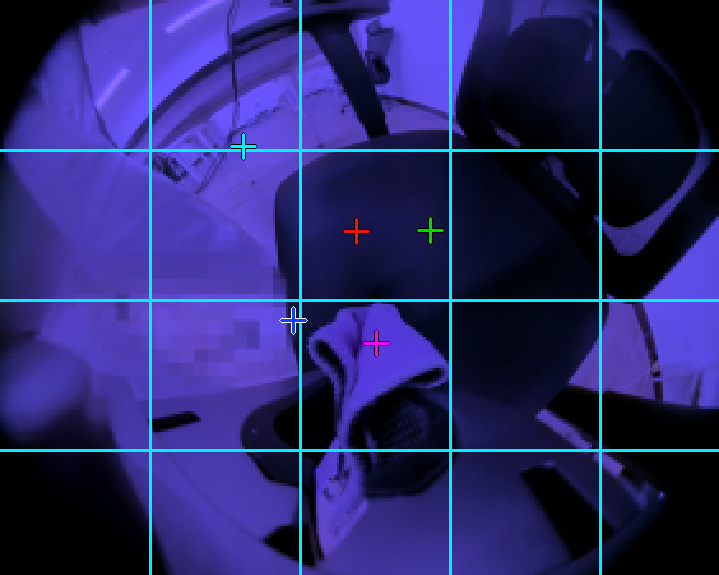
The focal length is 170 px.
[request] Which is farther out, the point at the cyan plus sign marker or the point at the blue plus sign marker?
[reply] The point at the cyan plus sign marker
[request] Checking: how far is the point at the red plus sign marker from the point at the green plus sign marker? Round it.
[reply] 10cm
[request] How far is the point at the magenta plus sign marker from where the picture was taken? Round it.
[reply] 9cm
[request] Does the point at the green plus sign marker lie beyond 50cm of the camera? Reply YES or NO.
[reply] NO
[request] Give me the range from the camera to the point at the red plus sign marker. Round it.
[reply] 22cm
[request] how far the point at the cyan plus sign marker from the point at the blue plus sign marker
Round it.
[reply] 328cm
